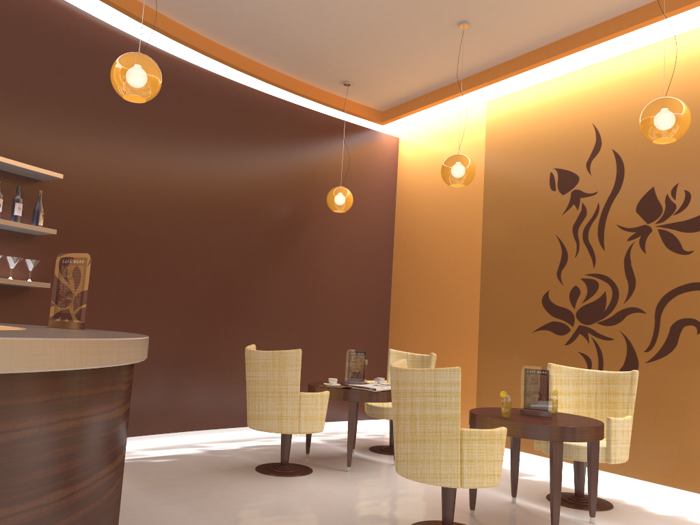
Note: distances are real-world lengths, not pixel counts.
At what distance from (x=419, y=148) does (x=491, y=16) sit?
2.56m

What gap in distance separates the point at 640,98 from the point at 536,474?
11.5 feet

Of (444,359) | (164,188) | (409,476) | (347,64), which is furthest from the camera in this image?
(444,359)

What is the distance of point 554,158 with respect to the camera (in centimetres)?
609

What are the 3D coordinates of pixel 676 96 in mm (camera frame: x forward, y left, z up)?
(5158, -2777, 1416)

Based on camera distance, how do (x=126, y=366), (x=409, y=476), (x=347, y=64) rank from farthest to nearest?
(x=347, y=64) > (x=409, y=476) > (x=126, y=366)

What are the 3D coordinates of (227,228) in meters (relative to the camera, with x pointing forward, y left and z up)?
(6.44, 1.30, 0.36)

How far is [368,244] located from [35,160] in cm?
401

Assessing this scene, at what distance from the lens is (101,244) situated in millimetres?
5366

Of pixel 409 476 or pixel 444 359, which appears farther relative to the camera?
pixel 444 359

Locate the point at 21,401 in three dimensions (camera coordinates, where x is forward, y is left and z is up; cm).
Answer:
(180, 98, -41)

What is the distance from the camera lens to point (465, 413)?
21.8 ft

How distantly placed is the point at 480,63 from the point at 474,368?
3.23 metres

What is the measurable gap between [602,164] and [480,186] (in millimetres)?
1495

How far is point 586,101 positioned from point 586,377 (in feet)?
8.76

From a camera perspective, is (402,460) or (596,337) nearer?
(402,460)

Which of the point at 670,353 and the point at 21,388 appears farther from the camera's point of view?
the point at 670,353

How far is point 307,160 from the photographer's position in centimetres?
721

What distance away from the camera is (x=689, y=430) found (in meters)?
4.77

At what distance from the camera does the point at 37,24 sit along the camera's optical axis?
489 cm

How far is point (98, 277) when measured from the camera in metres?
5.33

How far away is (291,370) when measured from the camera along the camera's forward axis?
15.6 feet

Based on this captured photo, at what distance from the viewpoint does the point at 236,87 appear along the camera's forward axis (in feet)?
21.6
